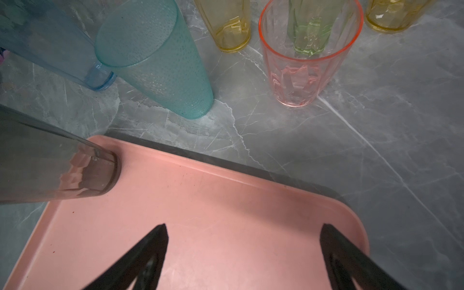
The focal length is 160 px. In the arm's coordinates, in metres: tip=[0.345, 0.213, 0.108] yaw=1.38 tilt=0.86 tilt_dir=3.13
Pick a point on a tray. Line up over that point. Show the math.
Tray: at (243, 224)
Where the gripper would land: (257, 221)
Error right in the picture ≈ -0.016 m
Error up in the picture ≈ -0.003 m
Picture right, in the arm's axes = (cos(yaw), sin(yaw)) = (cos(1.38), sin(1.38)) = (0.190, 0.982)
Picture up, in the arm's axes = (-sin(yaw), cos(yaw)) = (-0.982, 0.190)
Move = error right × picture right + error up × picture up = -0.016 × (0.190, 0.982) + (-0.003) × (-0.982, 0.190) = (0.000, -0.016) m
Target = tip + move = (0.345, 0.213) + (0.000, -0.016) = (0.345, 0.197) m
Length of the move = √(0.000² + (-0.016)²) = 0.016 m
Lined up to begin with (within 0.02 m)? 0.016 < 0.02, so yes
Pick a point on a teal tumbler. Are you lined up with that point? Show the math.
Teal tumbler: at (162, 68)
Where the gripper would land: (257, 221)
Error right in the picture ≈ -0.065 m
Error up in the picture ≈ 0.115 m
Picture right, in the arm's axes = (cos(yaw), sin(yaw)) = (cos(1.38), sin(1.38)) = (0.190, 0.982)
Picture up, in the arm's axes = (-sin(yaw), cos(yaw)) = (-0.982, 0.190)
Move = error right × picture right + error up × picture up = -0.065 × (0.190, 0.982) + 0.115 × (-0.982, 0.190) = (-0.125, -0.042) m
Target = tip + move = (0.345, 0.213) + (-0.125, -0.042) = (0.220, 0.171) m
Length of the move = √((-0.125)² + (-0.042)²) = 0.132 m
Lined up (within 0.02 m)? 0.132 ≥ 0.02, so no
